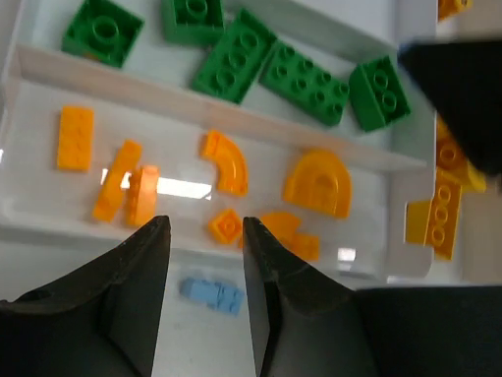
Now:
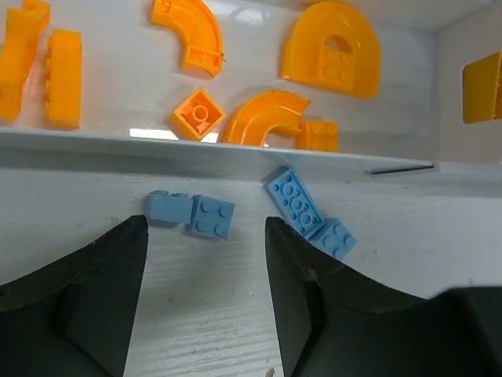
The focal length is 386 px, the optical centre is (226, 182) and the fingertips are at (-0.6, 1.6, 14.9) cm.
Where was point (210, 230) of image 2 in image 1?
[227, 308]
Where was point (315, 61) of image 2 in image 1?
[308, 192]
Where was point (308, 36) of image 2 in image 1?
[305, 175]
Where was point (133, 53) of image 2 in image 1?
[187, 178]
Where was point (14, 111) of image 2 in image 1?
[112, 218]
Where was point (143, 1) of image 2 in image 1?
[198, 141]
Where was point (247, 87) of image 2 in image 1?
[261, 206]
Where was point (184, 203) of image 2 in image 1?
[213, 288]
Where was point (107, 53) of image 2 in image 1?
[171, 177]
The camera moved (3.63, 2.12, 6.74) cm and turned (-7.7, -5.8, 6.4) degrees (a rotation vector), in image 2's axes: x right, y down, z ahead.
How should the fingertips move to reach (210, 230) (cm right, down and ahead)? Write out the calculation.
Same point in image 1: (227, 308)
Lens distortion: small
Corrected for the turn = (227, 308) rotated by (7.7, 5.8, -6.4) degrees = (276, 250)
Parallax in x = 276 - 210 = 66 px
Pixels from centre = 276 - 226 = 50 px
Depth = (focal length × move right - pixels from centre × move ahead) / parallax = (386 × 3.63 - 50 × 6.74) / 66 = (1401.18 - 337) / 66 = 1064.18 / 66 = 16.1 cm
Right of the camera = (x - centre x) × depth / focal length = (210 - 226) × 16.1 / 386 = -0.7 cm
Down from the camera = (y - centre y) × depth / focal length = (230 - 182) × 16.1 / 386 = 2.0 cm
From the fingertips = (right, down, depth) - fingertips = (-0.7, 2.0, 16.1) - (-0.6, 1.6, 14.9) = (-0.1, 0.4, 1.2) cm
Is that point where the fingertips would close? maybe
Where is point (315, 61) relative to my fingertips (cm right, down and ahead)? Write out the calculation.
Same point in image 1: (308, 192)
Lens distortion: small
Corrected for the turn = (308, 192) rotated by (7.7, 5.8, -6.4) degrees = (348, 128)
Parallax in y = 128 - 61 = 67 px
Pixels from centre = 128 - 182 = -54 px
Depth = (focal length × move down - pixels from centre × move ahead) / parallax = (386 × 2.12 - (-54) × 6.74) / 67 = (818.32 - (-363.96)) / 67 = 1182.28 / 67 = 17.6 cm
Right of the camera = (x - centre x) × depth / focal length = (315 - 226) × 17.6 / 386 = 4.1 cm
Down from the camera = (y - centre y) × depth / focal length = (61 - 182) × 17.6 / 386 = -5.5 cm
From the fingertips = (right, down, depth) - fingertips = (4.1, -5.5, 17.6) - (-0.6, 1.6, 14.9) = (4.7, -7.1, 2.7) cm
Is that point where the fingertips would close? no
